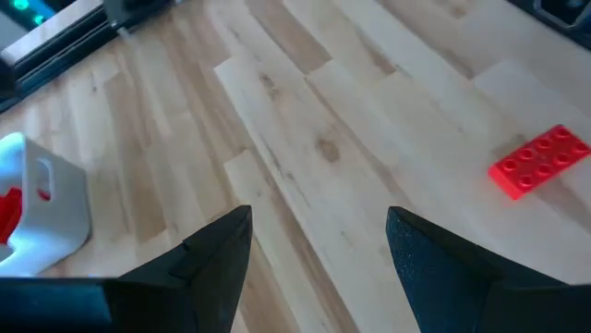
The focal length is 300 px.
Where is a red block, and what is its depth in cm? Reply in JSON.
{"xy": [541, 162], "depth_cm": 23.3}
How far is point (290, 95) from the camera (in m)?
0.354
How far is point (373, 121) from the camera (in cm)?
31.1
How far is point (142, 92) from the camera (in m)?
0.433
